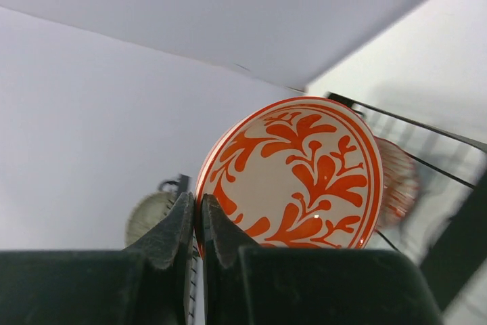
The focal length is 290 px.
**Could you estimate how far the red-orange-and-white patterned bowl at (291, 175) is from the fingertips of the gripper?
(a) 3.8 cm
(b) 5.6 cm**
b

